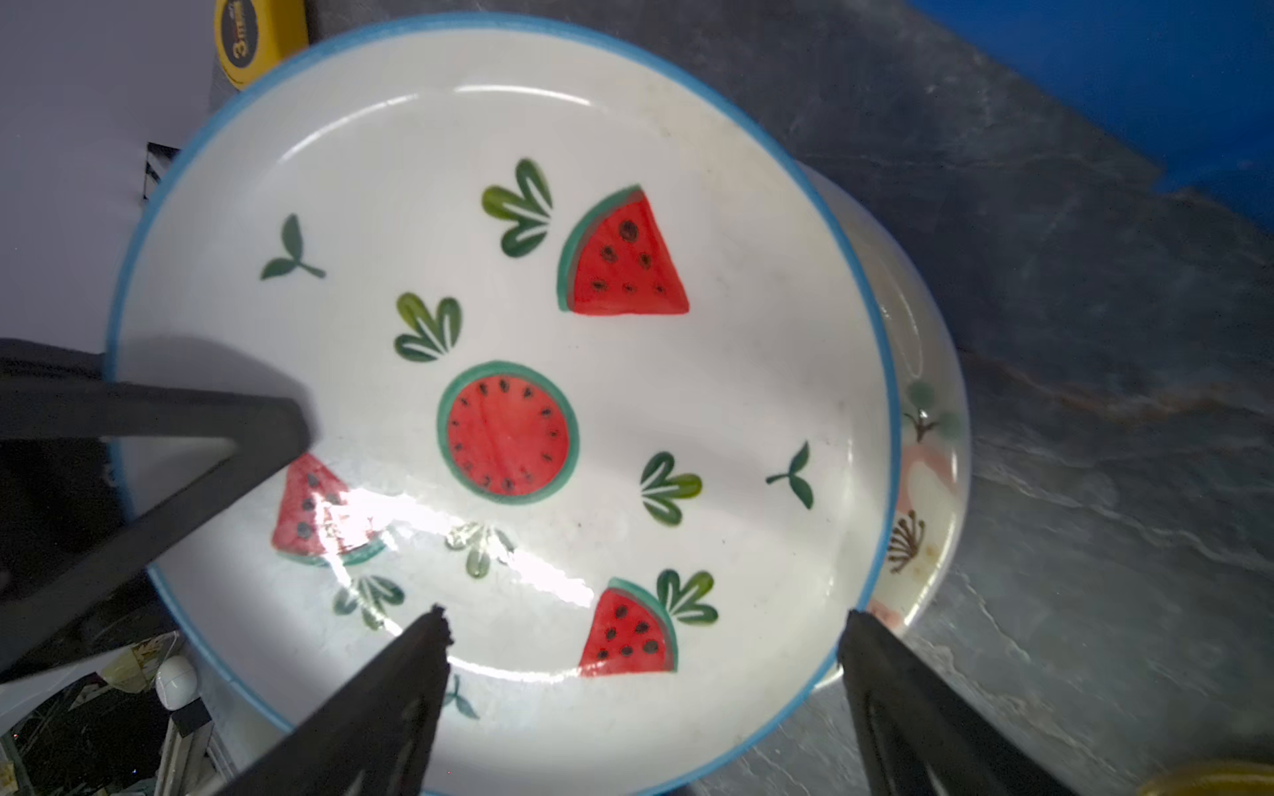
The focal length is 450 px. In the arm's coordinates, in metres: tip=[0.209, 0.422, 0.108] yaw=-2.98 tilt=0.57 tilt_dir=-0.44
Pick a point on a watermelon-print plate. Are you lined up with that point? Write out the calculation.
Watermelon-print plate: at (480, 239)
Spot straight below the gripper: (708, 542)
Gap right in the image ≈ -0.055 m
Gap up in the image ≈ 0.081 m
Image right, in the arm's axes = (cos(yaw), sin(yaw)) = (cos(-2.98), sin(-2.98)) = (-0.987, -0.161)
Image up, in the arm's axes = (-sin(yaw), cos(yaw)) = (0.161, -0.987)
Move = gap right × image right + gap up × image up = -0.055 × (-0.987, -0.161) + 0.081 × (0.161, -0.987) = (0.067, -0.071) m
Target = tip + move = (0.209, 0.422) + (0.067, -0.071) = (0.276, 0.351) m
Distance to move = √(0.067² + (-0.071)²) = 0.098 m
Lined up (within 0.02 m)? 0.098 ≥ 0.02, so no
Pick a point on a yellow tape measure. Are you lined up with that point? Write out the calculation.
Yellow tape measure: at (263, 34)
Spot straight below the gripper: (708, 542)
Gap right in the image ≈ -0.266 m
Gap up in the image ≈ 0.201 m
Image right, in the arm's axes = (cos(yaw), sin(yaw)) = (cos(-2.98), sin(-2.98)) = (-0.987, -0.161)
Image up, in the arm's axes = (-sin(yaw), cos(yaw)) = (0.161, -0.987)
Move = gap right × image right + gap up × image up = -0.266 × (-0.987, -0.161) + 0.201 × (0.161, -0.987) = (0.295, -0.156) m
Target = tip + move = (0.209, 0.422) + (0.295, -0.156) = (0.504, 0.266) m
Distance to move = √(0.295² + (-0.156)²) = 0.334 m
Lined up (within 0.02 m)? 0.334 ≥ 0.02, so no
